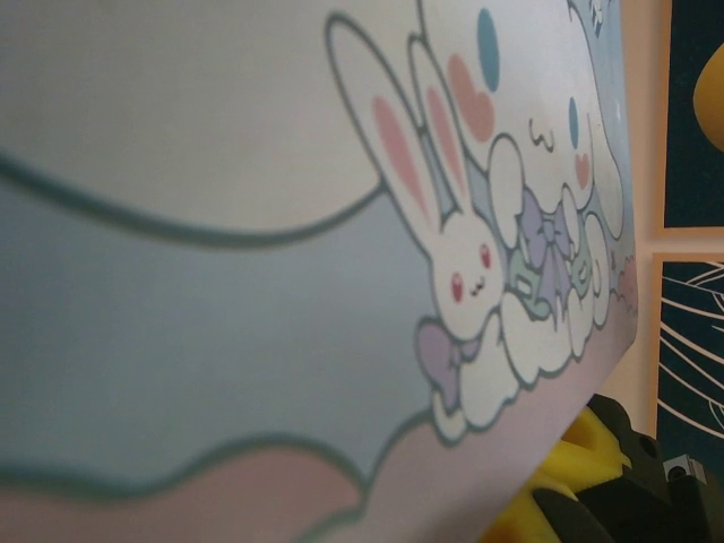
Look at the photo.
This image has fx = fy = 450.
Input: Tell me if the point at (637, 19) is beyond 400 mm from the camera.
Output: Yes
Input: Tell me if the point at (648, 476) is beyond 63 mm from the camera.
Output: Yes
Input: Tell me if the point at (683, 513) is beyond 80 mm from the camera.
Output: Yes
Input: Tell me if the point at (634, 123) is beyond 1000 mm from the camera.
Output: No
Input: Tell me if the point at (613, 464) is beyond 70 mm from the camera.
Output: Yes
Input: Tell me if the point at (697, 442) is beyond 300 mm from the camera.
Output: Yes
